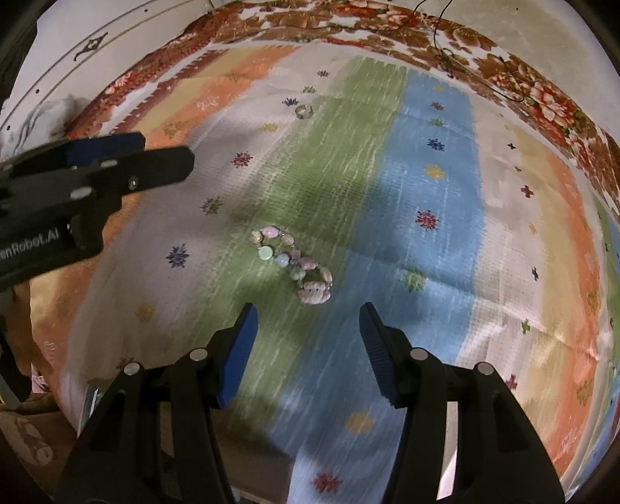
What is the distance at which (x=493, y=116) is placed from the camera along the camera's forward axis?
0.924 feet

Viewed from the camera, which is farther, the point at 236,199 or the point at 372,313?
the point at 236,199

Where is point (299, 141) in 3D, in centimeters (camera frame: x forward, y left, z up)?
(23.9, 1.1, 11.8)

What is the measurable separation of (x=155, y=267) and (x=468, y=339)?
0.911ft

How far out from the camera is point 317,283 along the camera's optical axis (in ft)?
0.58

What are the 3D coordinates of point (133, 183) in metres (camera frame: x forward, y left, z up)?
(0.074, 0.071, 0.027)

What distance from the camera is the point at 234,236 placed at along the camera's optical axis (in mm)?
196

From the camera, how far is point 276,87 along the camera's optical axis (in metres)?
0.29

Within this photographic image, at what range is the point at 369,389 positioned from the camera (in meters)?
0.15

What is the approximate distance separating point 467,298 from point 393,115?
23.6 cm

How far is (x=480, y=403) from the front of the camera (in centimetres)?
4.9

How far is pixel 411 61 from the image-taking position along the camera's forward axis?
0.35 meters

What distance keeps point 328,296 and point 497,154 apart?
0.31 meters

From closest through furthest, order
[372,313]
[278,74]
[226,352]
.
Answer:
[226,352], [372,313], [278,74]

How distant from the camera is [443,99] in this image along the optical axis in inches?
11.28

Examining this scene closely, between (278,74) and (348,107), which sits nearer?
(348,107)

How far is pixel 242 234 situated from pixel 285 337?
0.09 metres

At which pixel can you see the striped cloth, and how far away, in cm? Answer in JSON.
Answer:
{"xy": [446, 202], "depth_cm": 20.2}
